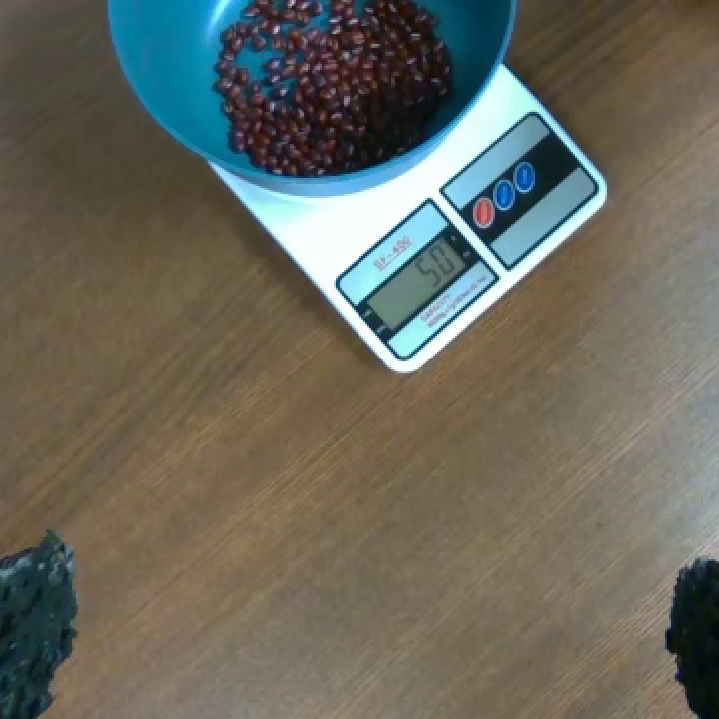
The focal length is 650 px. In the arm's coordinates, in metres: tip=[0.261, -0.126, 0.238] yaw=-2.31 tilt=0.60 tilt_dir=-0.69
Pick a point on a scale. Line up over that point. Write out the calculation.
Scale: at (416, 248)
Spot straight below the gripper: (395, 491)
Error right in the image ≈ 0.009 m
Error up in the image ≈ 0.125 m
Image right, in the arm's axes = (cos(yaw), sin(yaw)) = (cos(-2.31), sin(-2.31)) = (-0.674, -0.739)
Image up, in the arm's axes = (-sin(yaw), cos(yaw)) = (0.739, -0.674)
Move = error right * image right + error up * image up = 0.009 * (-0.674, -0.739) + 0.125 * (0.739, -0.674) = (0.086, -0.091) m
Target = tip + move = (0.261, -0.126) + (0.086, -0.091) = (0.347, -0.217) m
Distance to move = sqrt(0.086^2 + (-0.091)^2) = 0.125 m
Lined up to begin with (within 0.02 m)? 0.125 >= 0.02, so no
